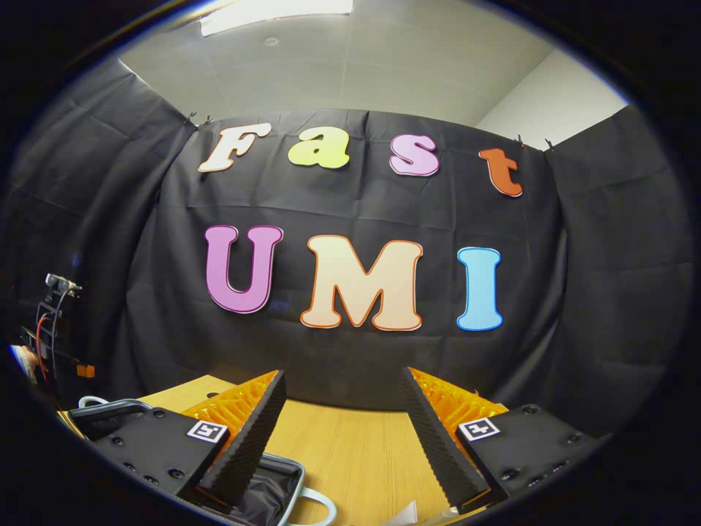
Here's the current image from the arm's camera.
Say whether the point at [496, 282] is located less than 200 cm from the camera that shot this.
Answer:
Yes.
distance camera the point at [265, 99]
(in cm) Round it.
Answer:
189 cm.
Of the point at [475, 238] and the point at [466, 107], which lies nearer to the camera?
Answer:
The point at [475, 238].
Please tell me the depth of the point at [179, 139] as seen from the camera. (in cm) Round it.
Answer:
80 cm.
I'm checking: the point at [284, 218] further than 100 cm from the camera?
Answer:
No.
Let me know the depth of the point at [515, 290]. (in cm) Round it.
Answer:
70 cm.
